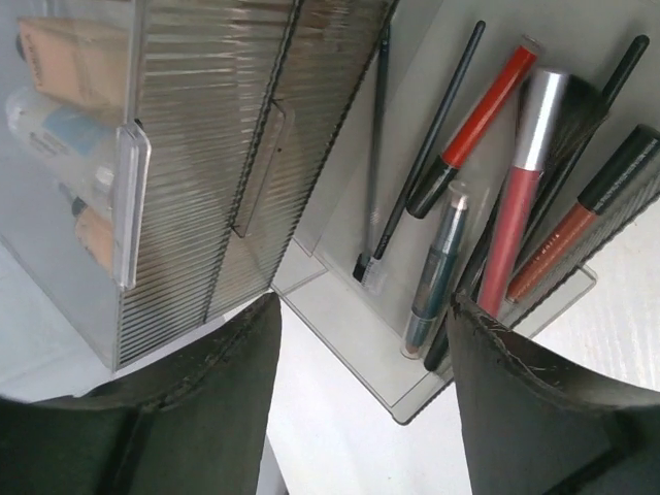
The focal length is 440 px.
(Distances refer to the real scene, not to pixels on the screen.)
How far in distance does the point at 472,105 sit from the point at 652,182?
88 mm

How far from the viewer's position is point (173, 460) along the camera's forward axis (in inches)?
2.65

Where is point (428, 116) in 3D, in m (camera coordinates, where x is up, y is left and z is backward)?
(0.071, -0.054, -0.236)

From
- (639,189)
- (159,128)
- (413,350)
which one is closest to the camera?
(159,128)

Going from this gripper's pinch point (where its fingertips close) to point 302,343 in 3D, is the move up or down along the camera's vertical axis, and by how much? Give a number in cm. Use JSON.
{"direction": "down", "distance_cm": 6.7}

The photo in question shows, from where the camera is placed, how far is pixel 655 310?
0.627ft

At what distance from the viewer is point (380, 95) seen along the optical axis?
25.0cm

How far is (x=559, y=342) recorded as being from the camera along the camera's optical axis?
0.229 m

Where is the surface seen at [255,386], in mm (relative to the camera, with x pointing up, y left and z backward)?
(-35, 18, -112)

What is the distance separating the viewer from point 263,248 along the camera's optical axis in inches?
9.76

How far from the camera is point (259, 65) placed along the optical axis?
0.147m

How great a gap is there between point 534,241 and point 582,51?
8.6 centimetres

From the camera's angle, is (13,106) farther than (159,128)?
Yes

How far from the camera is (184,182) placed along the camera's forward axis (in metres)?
0.161

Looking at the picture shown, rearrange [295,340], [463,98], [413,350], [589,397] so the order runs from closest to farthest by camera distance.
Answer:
[589,397]
[463,98]
[413,350]
[295,340]

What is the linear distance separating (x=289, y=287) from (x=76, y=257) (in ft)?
0.434

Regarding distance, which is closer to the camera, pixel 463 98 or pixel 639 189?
pixel 639 189

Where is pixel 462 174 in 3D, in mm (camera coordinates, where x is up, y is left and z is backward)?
(39, -72, -235)

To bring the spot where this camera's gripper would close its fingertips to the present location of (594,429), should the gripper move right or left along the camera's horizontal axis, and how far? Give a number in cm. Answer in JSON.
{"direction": "right", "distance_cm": 1.9}

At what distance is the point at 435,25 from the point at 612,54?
3.31 inches

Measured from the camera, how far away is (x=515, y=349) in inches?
3.57

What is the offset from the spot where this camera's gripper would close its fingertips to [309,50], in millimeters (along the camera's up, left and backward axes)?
(89, 18, -10)

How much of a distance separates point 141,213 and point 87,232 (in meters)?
0.096

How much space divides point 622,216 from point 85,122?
23.0 cm

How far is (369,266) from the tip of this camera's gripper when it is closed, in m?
0.148

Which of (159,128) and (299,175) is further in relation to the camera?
(299,175)

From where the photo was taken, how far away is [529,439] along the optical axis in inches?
2.71
